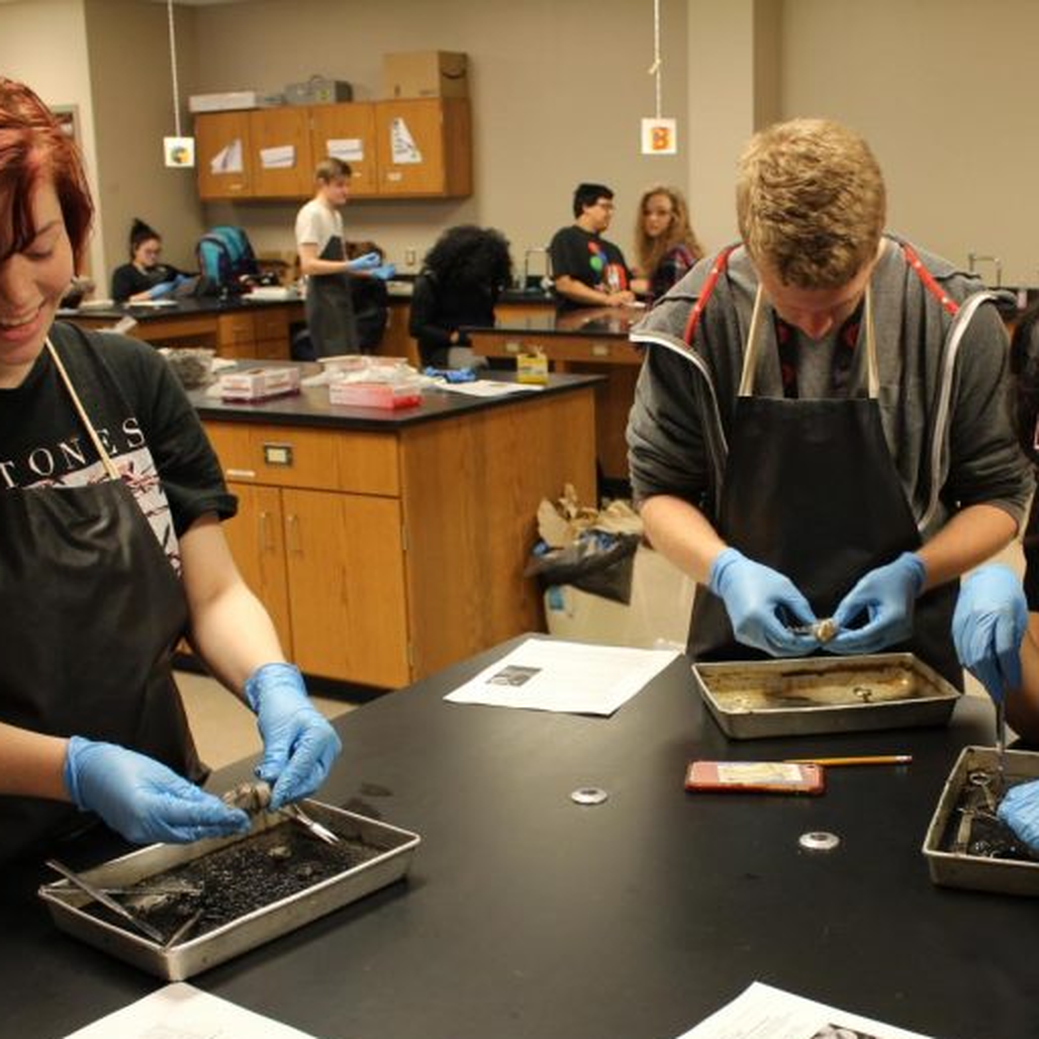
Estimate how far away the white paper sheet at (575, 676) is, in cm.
190.1
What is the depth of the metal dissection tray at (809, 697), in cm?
178.8
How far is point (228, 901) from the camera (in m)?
1.271
